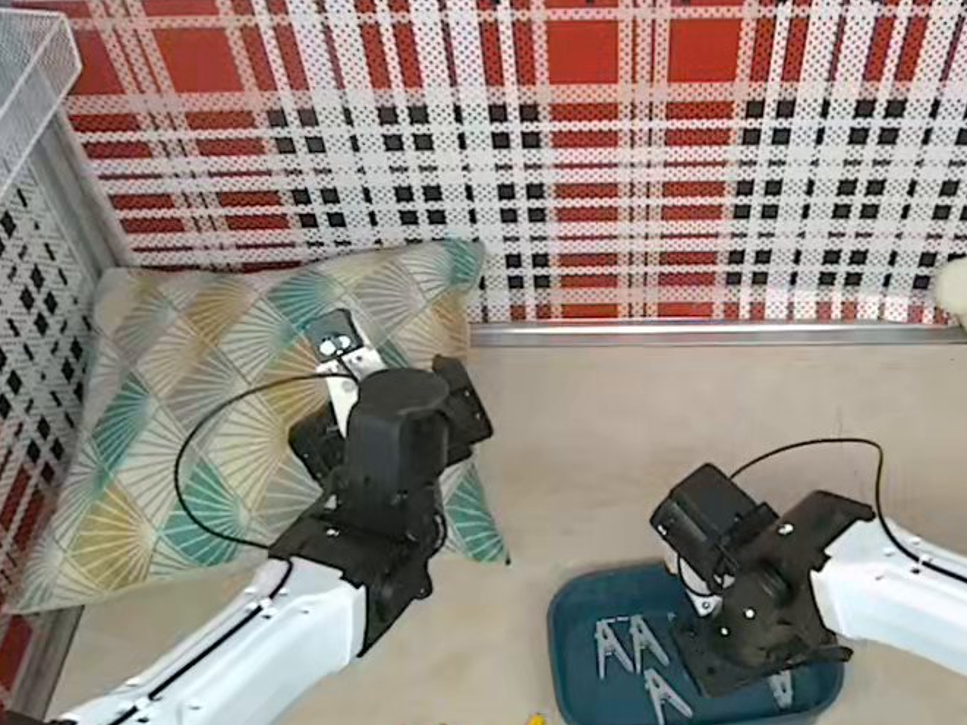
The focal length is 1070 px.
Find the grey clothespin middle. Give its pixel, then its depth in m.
(664, 696), 0.944 m
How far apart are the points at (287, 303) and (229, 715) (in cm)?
59.3
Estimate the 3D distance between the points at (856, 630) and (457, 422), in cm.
27.9
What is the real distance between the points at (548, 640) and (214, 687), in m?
0.43
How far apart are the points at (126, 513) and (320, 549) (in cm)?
37.2
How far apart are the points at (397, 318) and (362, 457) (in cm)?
40.5
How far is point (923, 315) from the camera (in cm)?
127.7
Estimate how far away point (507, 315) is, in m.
1.29
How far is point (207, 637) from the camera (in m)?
0.55
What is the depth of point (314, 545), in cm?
64.5
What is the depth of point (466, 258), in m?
1.18
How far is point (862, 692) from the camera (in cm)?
94.2
